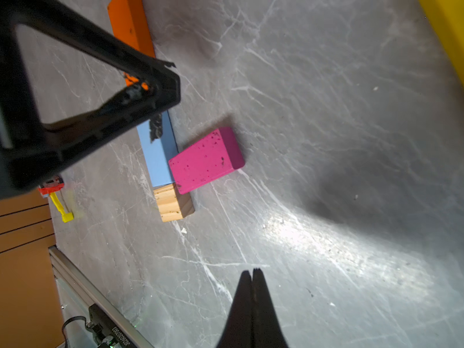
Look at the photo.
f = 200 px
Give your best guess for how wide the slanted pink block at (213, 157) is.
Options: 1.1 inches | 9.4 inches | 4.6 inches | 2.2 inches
1.1 inches
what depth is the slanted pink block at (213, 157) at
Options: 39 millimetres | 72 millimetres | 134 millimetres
134 millimetres
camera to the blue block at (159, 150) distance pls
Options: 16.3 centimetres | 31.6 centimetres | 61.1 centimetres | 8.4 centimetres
16.3 centimetres
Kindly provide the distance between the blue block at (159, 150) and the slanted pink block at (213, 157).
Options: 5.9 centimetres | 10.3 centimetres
5.9 centimetres
